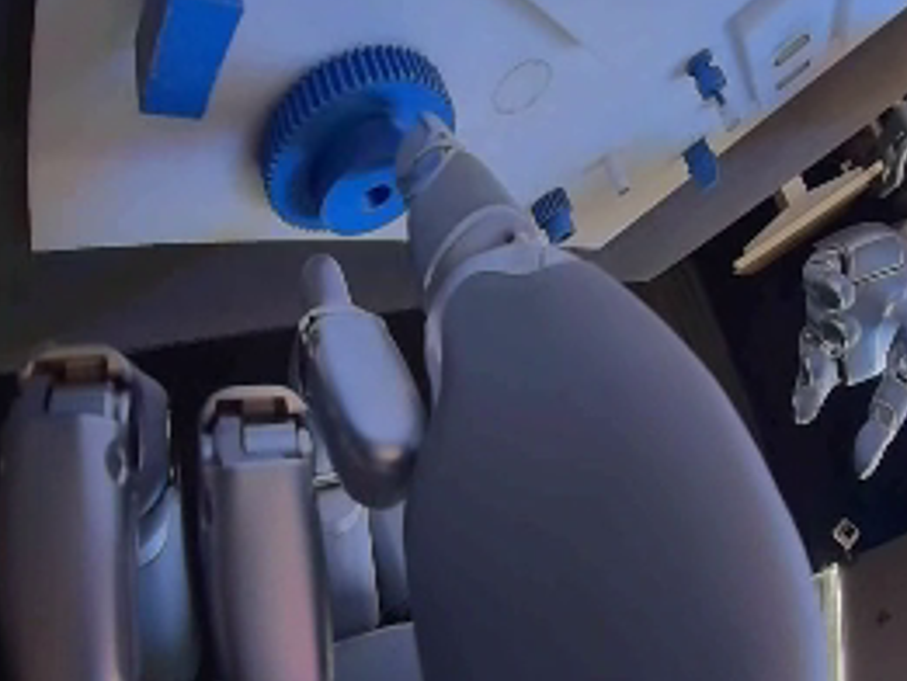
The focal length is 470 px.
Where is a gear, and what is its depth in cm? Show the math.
Location: (352, 140)
Edge pixels: (298, 229), (403, 45)
Size in the image = √((403 - 298)² + (229 - 45)²) = 212 px
Actual size ≈ 5.4 cm
Depth = focal length × actual size / size in the image = 470 × 5.4 / 212 = 12.0 cm
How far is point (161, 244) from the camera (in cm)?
13.7
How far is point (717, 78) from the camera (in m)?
0.180
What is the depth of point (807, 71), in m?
0.231
